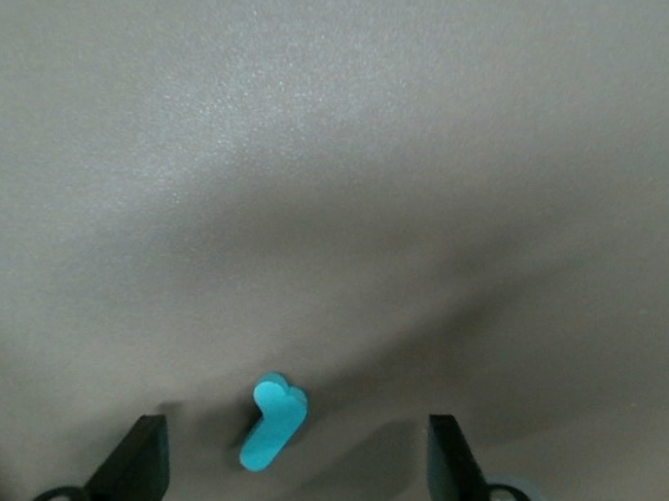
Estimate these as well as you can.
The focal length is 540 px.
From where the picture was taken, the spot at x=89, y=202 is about 14.8 centimeters away.
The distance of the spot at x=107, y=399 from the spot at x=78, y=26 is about 10.5 centimeters.
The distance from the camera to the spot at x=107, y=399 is 15.7 centimeters.
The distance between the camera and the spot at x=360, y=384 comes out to 15.7 centimeters.
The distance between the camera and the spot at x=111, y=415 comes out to 15.7 centimeters.
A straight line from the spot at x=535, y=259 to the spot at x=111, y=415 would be 13.1 centimeters long.
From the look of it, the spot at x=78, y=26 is 14.1 centimeters from the camera.
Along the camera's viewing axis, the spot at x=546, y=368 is 15.7 centimeters out.
